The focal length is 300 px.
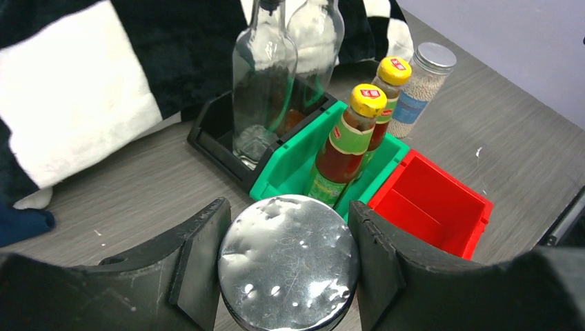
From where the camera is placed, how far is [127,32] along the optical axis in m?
0.324

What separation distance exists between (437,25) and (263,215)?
2.823ft

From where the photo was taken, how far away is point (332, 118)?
41.9 centimetres

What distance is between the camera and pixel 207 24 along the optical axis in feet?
1.200

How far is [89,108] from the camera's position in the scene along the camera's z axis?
318mm

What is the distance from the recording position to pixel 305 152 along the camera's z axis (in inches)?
16.39

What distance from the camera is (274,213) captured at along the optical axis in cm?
12.8

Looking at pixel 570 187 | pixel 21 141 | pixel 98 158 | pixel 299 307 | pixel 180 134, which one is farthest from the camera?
pixel 570 187

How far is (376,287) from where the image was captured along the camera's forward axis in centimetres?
9.0

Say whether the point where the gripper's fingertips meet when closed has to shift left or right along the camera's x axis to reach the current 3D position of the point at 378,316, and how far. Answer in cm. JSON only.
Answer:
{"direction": "right", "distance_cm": 2.8}

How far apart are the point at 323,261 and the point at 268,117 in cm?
23.4

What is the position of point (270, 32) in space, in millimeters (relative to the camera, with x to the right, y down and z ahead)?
(-19, -120, 263)

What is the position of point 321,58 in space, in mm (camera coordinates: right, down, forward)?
(34, -125, 340)

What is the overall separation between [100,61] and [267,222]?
0.306 meters

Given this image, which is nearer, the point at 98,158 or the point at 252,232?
the point at 252,232

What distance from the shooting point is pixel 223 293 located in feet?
0.361

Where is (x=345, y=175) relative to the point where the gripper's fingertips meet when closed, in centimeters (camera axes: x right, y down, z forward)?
(6.2, -0.9, 17.9)

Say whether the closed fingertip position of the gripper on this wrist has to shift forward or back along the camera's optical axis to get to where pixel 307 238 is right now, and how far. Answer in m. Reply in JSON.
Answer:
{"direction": "back", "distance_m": 0.028}

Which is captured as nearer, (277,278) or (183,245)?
(183,245)

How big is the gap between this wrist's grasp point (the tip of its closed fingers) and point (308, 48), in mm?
234

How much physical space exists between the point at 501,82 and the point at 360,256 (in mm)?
764

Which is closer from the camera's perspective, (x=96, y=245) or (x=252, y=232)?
(x=252, y=232)

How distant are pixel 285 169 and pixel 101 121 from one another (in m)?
0.221

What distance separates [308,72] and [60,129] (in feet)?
0.897

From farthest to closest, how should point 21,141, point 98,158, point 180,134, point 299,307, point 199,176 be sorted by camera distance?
point 180,134 → point 199,176 → point 98,158 → point 21,141 → point 299,307

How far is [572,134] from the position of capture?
606 mm

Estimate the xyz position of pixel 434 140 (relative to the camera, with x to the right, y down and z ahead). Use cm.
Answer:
(25.3, -4.8, 52.8)
